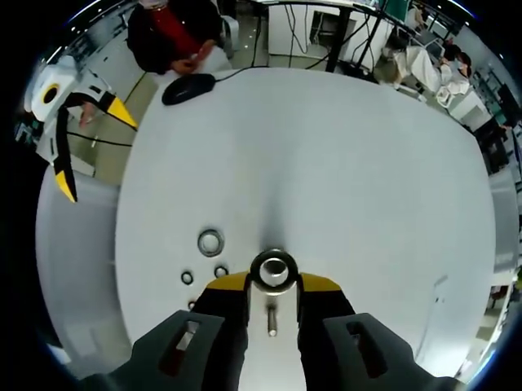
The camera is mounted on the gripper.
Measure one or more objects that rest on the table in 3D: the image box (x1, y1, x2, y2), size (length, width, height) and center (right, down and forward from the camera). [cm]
1. small metal pin: [268, 306, 277, 337]; [1.3, 0.9, 6.0]; [1.0, 13.1, 15.0] cm

